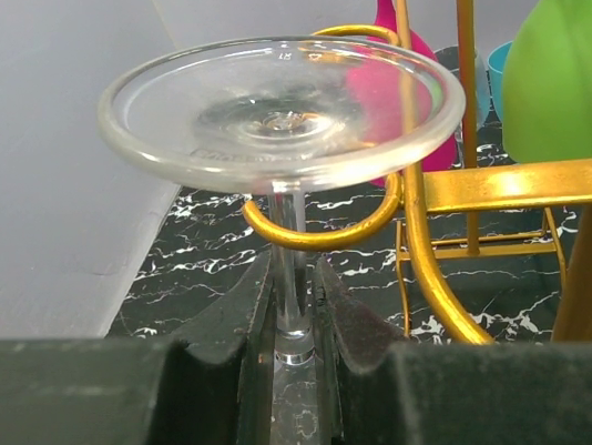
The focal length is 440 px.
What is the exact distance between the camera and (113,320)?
0.598 metres

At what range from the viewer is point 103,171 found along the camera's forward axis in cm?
65.5

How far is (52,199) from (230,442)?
0.595 meters

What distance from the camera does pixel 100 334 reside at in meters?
0.583

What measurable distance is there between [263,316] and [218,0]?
0.821 metres

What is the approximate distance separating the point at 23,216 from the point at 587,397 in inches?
24.02

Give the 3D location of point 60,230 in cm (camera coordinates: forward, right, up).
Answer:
(57.1, -31.0, -1.0)

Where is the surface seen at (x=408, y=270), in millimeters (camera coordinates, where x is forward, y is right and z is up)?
(490, 127, -54)

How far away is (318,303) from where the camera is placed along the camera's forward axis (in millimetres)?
103

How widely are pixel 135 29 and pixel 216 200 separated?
0.347m

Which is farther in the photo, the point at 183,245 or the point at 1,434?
the point at 183,245

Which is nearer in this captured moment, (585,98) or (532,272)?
(585,98)

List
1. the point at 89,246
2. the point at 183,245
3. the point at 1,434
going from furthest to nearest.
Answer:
the point at 183,245, the point at 89,246, the point at 1,434

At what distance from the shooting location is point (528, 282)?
1.413 feet

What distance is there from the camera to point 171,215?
737 mm

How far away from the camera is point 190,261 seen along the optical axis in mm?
633

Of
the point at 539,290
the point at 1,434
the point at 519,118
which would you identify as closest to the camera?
the point at 1,434

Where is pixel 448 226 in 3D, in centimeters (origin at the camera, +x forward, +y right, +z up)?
(51.7, 18.2, -0.5)

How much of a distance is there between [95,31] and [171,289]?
0.427 metres

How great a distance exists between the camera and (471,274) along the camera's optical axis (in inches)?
18.08

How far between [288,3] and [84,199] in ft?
1.570

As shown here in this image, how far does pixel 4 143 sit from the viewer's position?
1.707ft
